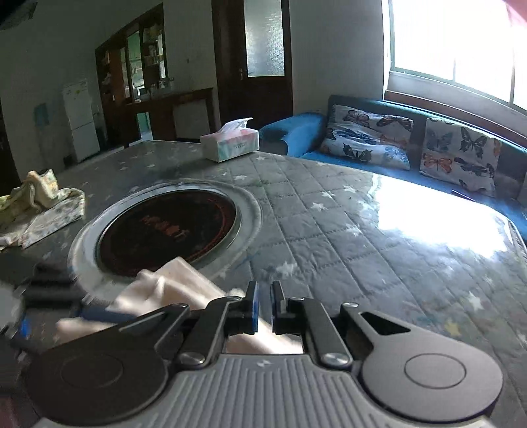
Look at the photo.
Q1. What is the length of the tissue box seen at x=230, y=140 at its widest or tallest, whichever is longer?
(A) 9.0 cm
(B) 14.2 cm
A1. B

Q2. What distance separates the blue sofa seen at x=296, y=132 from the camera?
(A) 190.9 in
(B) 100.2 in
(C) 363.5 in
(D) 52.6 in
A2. D

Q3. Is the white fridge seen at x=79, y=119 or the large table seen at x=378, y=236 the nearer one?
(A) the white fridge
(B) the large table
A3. B

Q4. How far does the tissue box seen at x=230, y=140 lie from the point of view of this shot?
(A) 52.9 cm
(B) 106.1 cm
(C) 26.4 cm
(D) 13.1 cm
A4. A

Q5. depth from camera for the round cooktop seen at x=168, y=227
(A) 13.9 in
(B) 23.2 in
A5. A

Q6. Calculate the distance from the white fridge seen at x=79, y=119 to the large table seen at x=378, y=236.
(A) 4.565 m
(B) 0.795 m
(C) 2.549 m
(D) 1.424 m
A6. A

